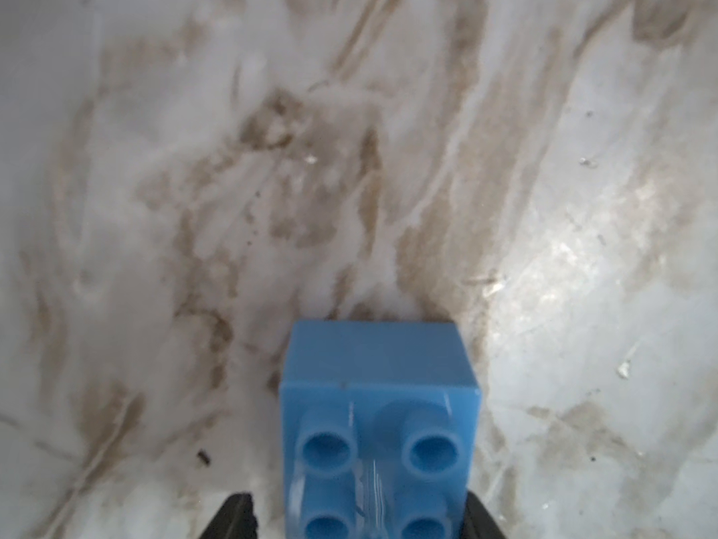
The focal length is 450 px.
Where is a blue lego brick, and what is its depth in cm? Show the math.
Position in the image: (382, 396)
Opposite edges: (284, 483), (467, 483)
Size in pixels = 467 - 284 = 183 px
Actual size ~ 3.0 cm
Depth = focal length * actual size / size in pixels = 450 * 3.0 / 183 = 7.4 cm
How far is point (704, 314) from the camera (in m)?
0.086
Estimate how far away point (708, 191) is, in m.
0.077
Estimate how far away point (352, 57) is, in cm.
7.0
